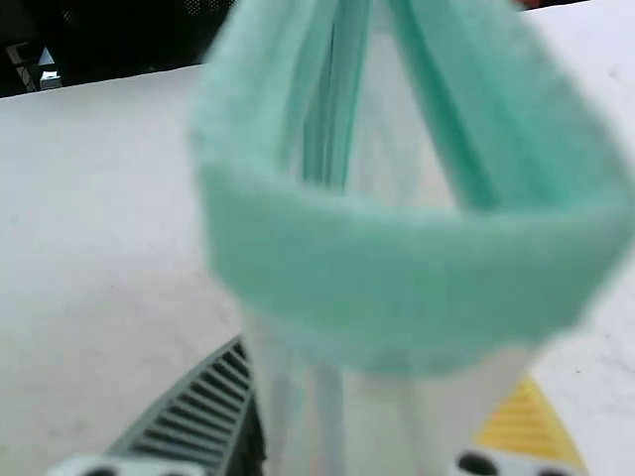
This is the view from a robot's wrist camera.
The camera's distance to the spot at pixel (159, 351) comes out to 25 cm.
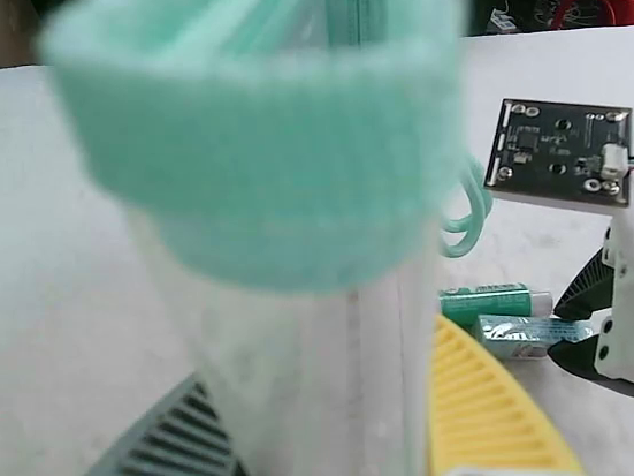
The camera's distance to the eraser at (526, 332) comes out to 26 cm.
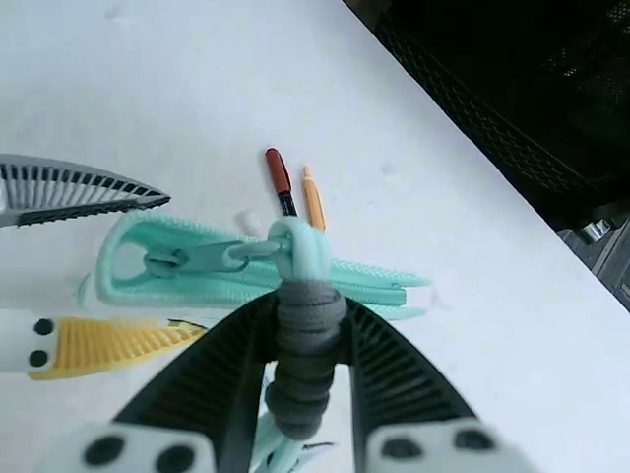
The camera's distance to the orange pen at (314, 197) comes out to 39 cm.
